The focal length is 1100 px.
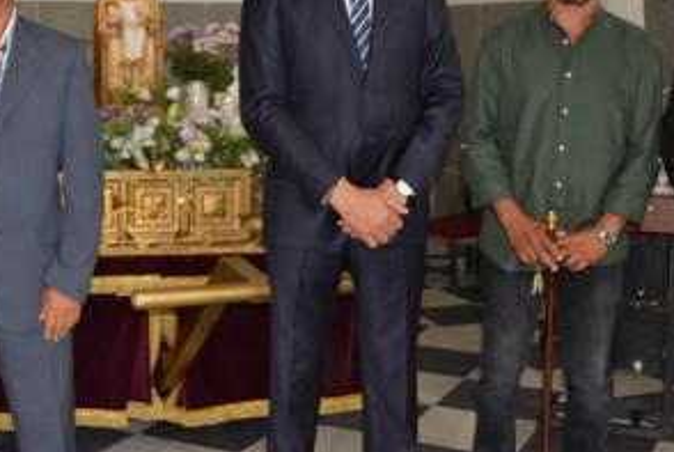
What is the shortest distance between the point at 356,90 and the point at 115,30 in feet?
7.37

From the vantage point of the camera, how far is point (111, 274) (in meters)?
3.83

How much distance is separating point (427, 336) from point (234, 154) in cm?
223

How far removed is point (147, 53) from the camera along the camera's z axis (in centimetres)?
476

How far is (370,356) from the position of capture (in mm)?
2968

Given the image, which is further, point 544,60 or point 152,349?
point 152,349

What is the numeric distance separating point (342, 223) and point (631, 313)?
2362 millimetres

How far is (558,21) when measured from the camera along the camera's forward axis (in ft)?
10.9

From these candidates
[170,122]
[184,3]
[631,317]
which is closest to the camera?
[170,122]

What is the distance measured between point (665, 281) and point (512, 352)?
1524mm

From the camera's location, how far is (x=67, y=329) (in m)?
2.91

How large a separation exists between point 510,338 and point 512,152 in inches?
21.4

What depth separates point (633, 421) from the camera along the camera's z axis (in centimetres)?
465

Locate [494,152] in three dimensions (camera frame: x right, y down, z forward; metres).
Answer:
(0.45, -0.22, 3.36)

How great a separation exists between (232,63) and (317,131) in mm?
1958

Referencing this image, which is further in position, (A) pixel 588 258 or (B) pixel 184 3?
(B) pixel 184 3

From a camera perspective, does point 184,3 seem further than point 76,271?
Yes

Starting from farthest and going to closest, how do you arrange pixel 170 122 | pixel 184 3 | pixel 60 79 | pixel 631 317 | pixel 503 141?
1. pixel 184 3
2. pixel 631 317
3. pixel 170 122
4. pixel 503 141
5. pixel 60 79

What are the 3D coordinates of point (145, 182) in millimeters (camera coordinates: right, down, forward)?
(-685, -155, 3899)

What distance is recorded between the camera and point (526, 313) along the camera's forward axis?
3.37 meters

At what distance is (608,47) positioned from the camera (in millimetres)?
3282

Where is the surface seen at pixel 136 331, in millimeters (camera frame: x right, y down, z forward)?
(-742, 392, 4045)

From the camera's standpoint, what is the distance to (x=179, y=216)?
156 inches
